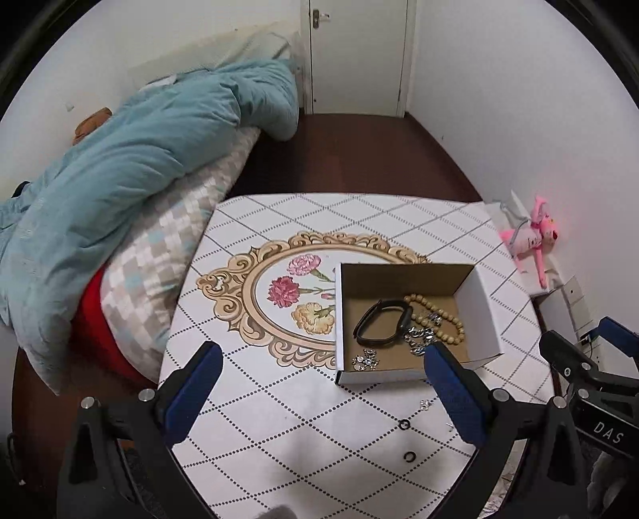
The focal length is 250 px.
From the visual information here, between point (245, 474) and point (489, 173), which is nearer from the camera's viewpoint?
point (245, 474)

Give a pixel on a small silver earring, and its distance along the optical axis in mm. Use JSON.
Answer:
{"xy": [426, 404], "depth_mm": 237}

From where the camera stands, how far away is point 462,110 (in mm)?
1035

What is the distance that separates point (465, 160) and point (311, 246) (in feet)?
4.332

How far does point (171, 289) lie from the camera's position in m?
0.350

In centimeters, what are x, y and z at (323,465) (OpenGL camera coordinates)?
(0.2, -20.7, -20.1)

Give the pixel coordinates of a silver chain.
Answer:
[419,339]

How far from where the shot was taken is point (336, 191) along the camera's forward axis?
1.198 meters

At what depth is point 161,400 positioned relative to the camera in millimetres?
61

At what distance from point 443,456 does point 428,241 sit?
327 mm

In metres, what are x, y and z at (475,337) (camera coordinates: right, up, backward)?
(0.191, -0.083, -0.253)

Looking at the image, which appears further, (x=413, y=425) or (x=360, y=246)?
(x=360, y=246)

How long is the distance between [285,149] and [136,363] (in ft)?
5.056

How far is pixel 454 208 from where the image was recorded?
17.29 inches

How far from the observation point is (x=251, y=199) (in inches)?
17.78

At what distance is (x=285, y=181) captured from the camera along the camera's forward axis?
1.258m

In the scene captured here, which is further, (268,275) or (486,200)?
(486,200)

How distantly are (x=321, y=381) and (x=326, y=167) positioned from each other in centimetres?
130.5

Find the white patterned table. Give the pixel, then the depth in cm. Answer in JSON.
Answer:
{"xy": [304, 419], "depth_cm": 23.4}

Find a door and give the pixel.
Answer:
[356, 56]

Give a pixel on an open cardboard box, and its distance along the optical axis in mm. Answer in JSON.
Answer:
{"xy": [479, 308], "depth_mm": 251}

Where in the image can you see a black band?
(382, 323)

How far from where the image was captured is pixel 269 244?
1.248 feet
